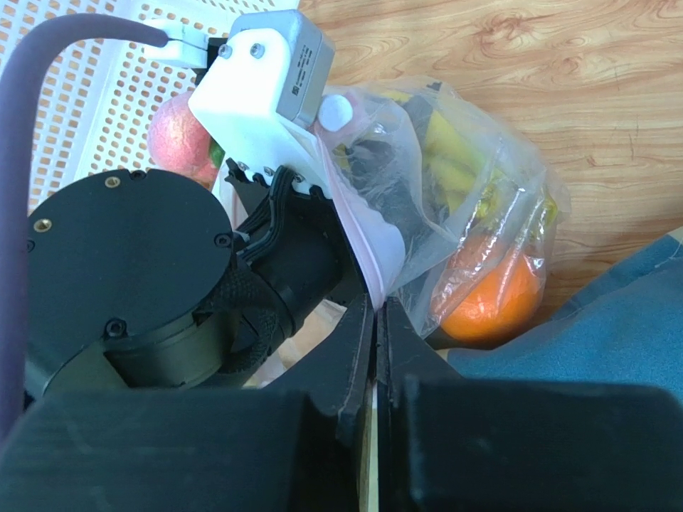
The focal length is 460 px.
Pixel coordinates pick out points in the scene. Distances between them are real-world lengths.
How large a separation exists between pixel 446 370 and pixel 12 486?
68 mm

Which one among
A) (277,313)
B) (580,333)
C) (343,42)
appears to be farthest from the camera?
(343,42)

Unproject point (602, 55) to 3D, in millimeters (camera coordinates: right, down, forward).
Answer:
(196, -151, 329)

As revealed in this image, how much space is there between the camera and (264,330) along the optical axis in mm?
185

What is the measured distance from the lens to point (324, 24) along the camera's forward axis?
1.307 feet

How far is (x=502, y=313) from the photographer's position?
0.300 meters

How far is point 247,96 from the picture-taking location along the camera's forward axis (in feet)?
0.542

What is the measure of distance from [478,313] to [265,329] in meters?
0.167

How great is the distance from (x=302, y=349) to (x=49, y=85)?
0.333m

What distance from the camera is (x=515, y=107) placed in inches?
13.80

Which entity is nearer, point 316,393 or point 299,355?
point 316,393

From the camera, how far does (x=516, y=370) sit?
24.4 centimetres

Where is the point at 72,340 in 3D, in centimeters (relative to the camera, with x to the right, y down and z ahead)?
(-7.3, 2.3, 12.9)

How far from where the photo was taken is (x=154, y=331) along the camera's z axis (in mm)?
132

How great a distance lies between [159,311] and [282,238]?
0.079 m

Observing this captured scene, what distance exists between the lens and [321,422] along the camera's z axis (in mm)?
43

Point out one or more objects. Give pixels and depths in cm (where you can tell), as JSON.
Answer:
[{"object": "clear zip-top bag", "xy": [438, 203]}, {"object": "pink fruit", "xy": [176, 133]}, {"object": "orange", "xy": [489, 302], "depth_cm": 29.5}]

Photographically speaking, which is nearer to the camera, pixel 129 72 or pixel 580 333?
pixel 580 333
